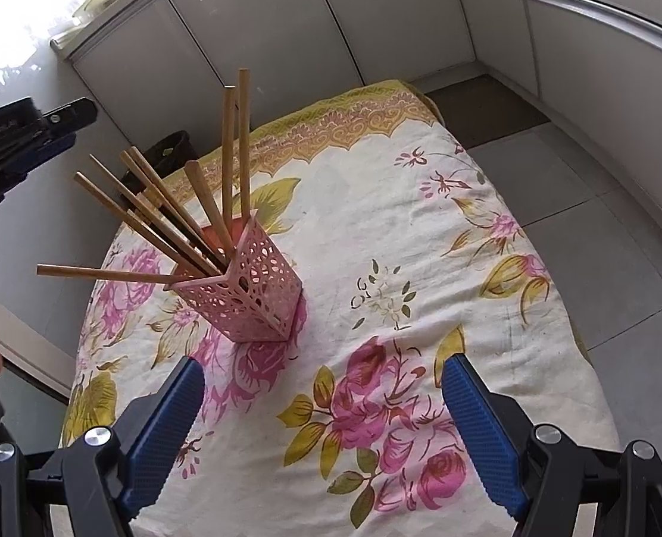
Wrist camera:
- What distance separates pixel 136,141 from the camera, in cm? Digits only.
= 110.1
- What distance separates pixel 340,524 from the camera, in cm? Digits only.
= 20.9
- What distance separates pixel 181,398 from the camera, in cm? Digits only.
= 9.6
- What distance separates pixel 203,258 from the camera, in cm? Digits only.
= 31.1
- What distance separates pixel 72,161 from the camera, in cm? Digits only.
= 81.2
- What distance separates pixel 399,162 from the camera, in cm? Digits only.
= 43.6
